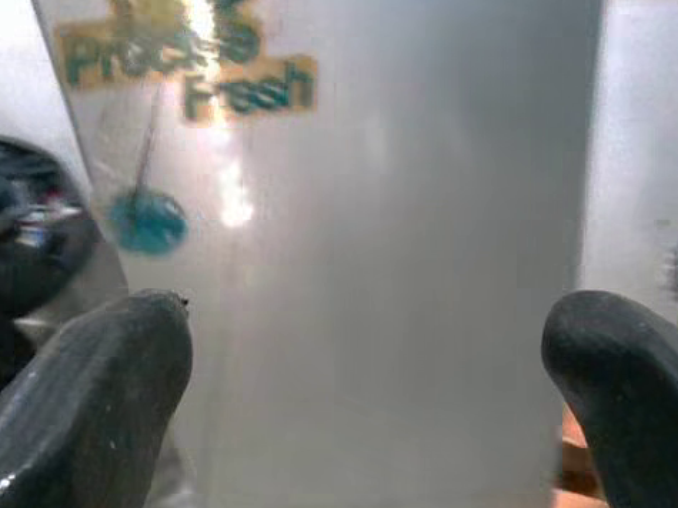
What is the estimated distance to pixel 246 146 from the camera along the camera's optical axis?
0.453 metres

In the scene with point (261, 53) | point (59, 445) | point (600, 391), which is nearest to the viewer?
point (59, 445)

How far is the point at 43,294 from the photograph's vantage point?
36.91 inches

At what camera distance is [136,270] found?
500 mm

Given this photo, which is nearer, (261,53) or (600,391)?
(600,391)

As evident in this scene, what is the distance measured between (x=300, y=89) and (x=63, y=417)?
15.73 inches

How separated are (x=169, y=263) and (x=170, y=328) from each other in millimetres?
425

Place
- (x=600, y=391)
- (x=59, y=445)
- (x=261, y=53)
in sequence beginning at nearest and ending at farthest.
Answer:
(x=59, y=445), (x=600, y=391), (x=261, y=53)

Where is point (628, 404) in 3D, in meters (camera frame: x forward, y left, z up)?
(0.077, -0.040, -0.021)

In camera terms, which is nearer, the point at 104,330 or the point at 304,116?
the point at 104,330

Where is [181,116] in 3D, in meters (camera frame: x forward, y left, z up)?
(0.442, 0.119, 0.104)

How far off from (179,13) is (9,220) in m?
0.704

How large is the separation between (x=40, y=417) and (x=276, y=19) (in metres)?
0.397

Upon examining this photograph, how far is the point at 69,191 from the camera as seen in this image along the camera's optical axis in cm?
116.7

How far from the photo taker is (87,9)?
0.410 metres

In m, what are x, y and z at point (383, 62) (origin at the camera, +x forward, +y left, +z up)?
(0.428, -0.032, 0.139)

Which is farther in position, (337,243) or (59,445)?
(337,243)

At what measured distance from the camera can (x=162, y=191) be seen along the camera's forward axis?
1.542ft

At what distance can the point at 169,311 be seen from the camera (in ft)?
0.300

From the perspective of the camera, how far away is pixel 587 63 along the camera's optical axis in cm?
43.7

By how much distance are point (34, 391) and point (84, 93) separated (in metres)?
0.425

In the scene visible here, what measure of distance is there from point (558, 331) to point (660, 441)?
0.093 feet

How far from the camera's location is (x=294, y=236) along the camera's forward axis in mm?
489
